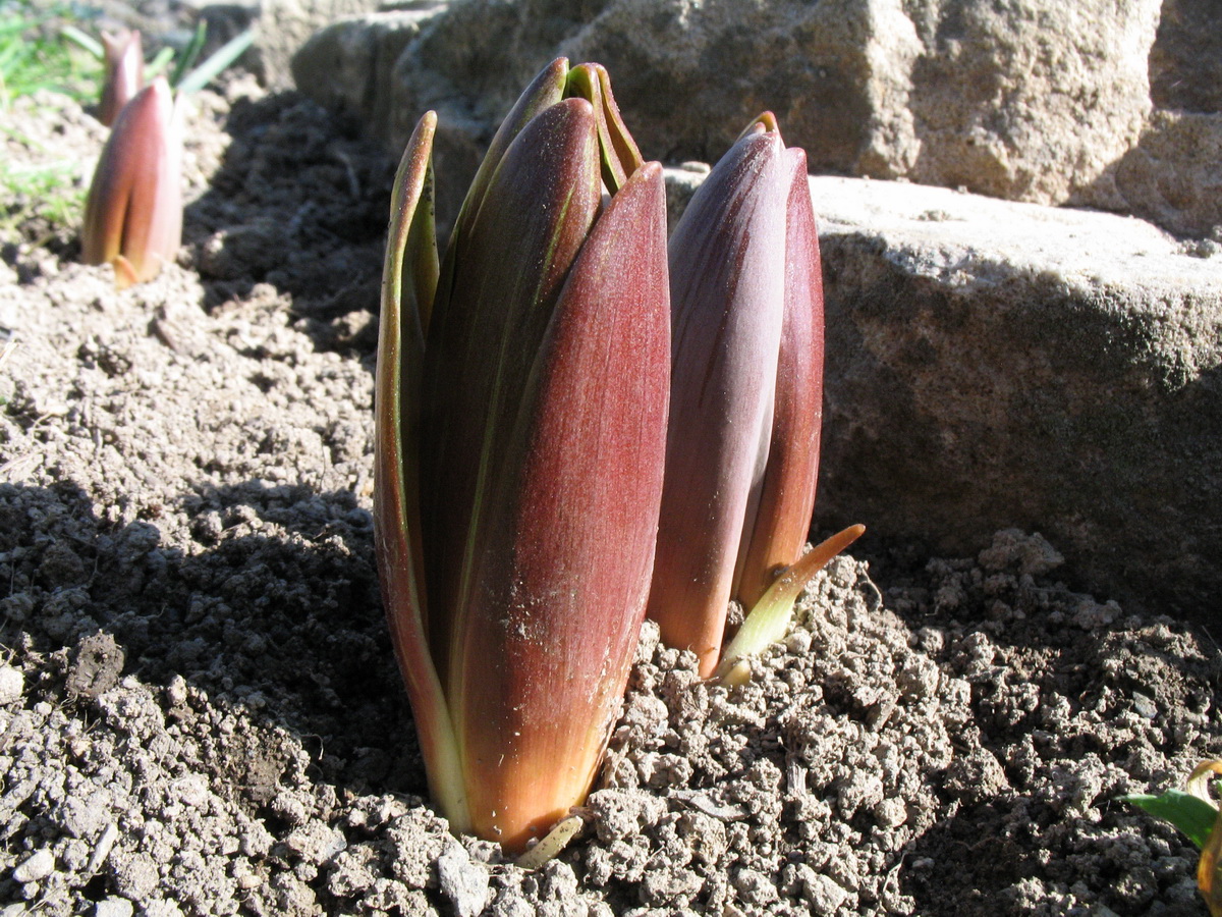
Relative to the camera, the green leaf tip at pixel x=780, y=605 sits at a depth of 10 inches.
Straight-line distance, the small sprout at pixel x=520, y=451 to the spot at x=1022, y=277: 4 inches.
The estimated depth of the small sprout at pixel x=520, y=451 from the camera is 8 inches.
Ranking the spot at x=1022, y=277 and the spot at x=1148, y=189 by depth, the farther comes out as the spot at x=1148, y=189.
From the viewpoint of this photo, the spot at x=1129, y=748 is 9 inches away.
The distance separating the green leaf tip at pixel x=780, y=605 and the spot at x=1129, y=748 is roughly 2 inches.
